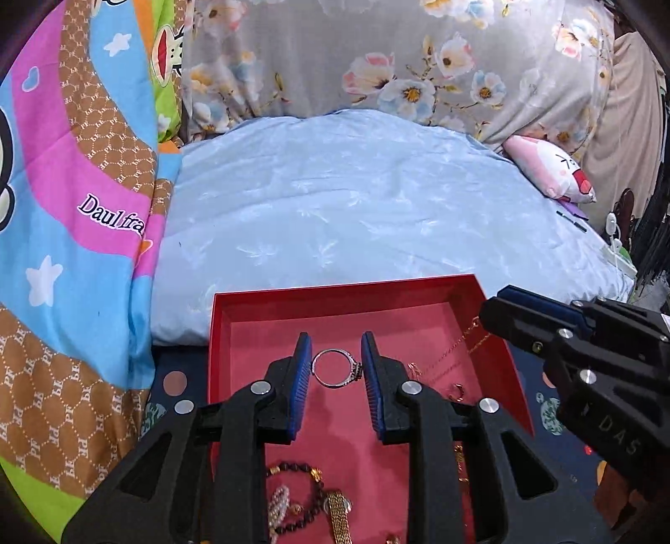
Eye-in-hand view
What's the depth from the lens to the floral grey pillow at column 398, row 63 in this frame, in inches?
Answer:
25.4
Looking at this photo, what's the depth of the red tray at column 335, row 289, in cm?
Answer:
20.9
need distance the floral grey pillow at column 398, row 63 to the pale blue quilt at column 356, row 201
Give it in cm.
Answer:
66.3
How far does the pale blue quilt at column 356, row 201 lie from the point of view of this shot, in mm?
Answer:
412
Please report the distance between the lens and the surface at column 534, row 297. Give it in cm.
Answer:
10.3
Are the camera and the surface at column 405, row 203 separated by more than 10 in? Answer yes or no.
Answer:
yes
